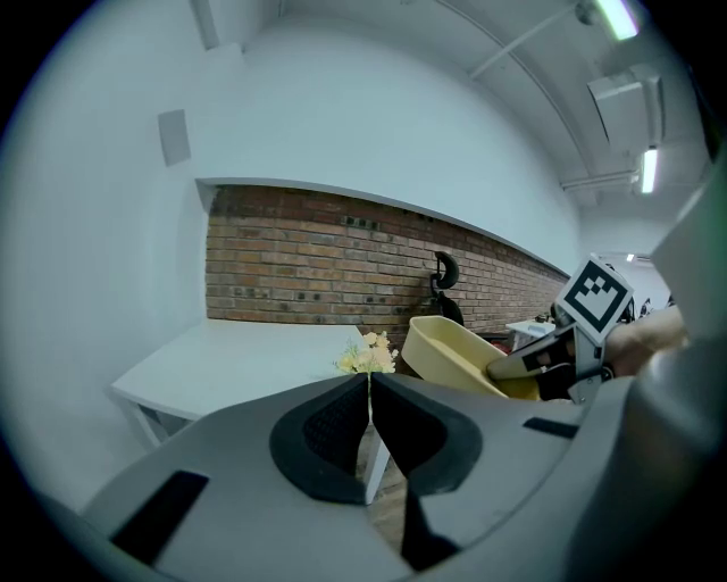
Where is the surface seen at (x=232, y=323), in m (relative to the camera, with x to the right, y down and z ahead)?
(-0.655, 0.162, 0.713)

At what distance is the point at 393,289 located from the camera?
0.989 meters

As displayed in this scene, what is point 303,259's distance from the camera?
820mm

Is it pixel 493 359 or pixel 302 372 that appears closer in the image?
pixel 493 359

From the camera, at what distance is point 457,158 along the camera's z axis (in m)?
0.851

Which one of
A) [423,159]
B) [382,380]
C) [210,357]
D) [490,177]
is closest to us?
[382,380]

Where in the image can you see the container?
[452, 354]

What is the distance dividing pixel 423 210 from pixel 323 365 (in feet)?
2.891

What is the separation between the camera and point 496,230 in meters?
1.028

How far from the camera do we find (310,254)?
826 millimetres

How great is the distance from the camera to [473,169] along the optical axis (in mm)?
900

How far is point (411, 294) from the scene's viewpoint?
40.62 inches

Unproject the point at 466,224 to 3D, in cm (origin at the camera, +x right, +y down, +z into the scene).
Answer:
(62.9, -41.4, 95.1)

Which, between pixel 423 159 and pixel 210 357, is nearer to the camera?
pixel 210 357

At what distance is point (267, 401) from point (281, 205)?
2.985 feet

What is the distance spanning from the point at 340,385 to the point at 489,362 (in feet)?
0.750

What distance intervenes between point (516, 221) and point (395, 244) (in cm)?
114.1

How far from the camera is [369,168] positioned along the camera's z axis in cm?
71.0
